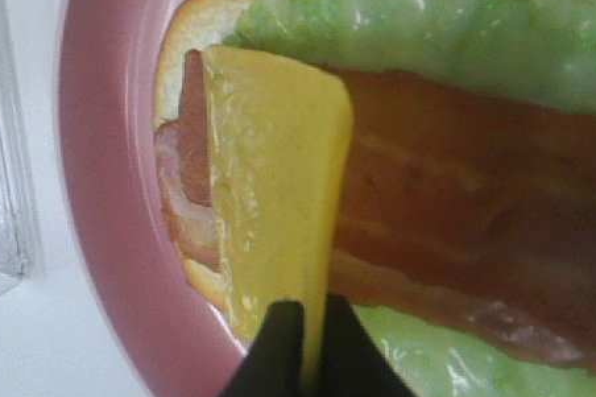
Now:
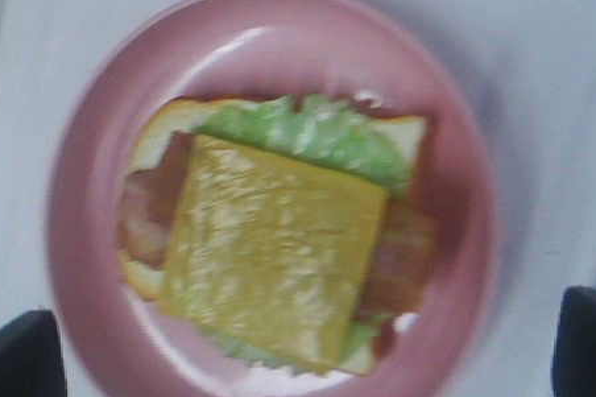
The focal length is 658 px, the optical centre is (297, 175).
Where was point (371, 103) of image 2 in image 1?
out of view
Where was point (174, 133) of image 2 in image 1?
[188, 56]
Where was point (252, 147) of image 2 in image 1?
[316, 55]
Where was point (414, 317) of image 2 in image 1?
out of view
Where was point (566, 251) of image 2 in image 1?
out of view
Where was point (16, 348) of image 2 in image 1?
on the gripper
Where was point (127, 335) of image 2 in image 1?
[212, 357]
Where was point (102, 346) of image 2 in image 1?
[178, 376]
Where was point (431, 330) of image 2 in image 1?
out of view
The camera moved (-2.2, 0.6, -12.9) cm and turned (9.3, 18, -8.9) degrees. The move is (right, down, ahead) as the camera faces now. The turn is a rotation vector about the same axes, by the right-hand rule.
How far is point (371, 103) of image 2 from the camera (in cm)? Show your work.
In image 1: out of view, so can't triangulate
Depth ≈ 27.8 cm
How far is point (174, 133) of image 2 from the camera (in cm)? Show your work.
In image 1: (188, 56)
Lens distortion: small
Without the rotation = (188, 56) rotated by (-9.3, -18, 8.9) degrees = (-25, 124)
Disparity in x = -25 − 174 = -199 px
Pixels from centre = -25 − 297 = -322 px
Depth = (focal length × move right − pixels from centre × move ahead) ÷ disparity = (658 × (-2.2) − (-322) × (-12.9)) ÷ (-199) = (-1447.6 − 4153.8) ÷ (-199) = -5601.4 ÷ (-199) = 28.1 cm
